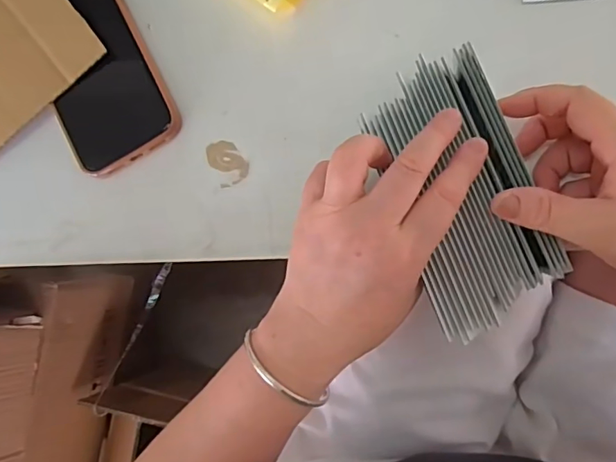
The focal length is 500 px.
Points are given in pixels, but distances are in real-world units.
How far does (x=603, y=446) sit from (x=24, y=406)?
0.66 meters

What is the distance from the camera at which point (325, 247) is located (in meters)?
0.27

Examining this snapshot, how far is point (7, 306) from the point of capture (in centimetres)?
67.4

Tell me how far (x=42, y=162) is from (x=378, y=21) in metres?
0.25

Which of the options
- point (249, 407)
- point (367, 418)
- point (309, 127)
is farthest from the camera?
point (367, 418)

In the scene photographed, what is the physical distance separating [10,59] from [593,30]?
386 millimetres

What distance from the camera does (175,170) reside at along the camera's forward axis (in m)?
0.35

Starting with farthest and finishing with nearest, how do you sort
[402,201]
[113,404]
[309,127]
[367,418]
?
[113,404]
[367,418]
[309,127]
[402,201]

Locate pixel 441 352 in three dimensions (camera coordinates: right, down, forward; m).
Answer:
(0.096, 0.087, 0.356)

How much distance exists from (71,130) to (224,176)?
115 mm

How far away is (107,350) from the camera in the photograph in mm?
877

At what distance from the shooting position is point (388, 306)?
261 mm

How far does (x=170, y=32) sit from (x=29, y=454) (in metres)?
0.60

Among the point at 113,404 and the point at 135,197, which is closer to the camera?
the point at 135,197

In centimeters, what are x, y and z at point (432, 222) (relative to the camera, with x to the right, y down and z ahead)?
(6.3, -0.4, 25.1)

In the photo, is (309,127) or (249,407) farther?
(309,127)

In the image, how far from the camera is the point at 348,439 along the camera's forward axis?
386 millimetres

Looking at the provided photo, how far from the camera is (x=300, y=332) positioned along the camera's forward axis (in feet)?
0.91

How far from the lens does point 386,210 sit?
25.1cm

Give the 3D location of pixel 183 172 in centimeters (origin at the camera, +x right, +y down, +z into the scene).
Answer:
(-8.5, -4.0, 34.6)

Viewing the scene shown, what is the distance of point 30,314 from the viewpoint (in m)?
0.72

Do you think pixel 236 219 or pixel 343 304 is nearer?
pixel 343 304

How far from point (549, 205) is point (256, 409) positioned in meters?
0.20
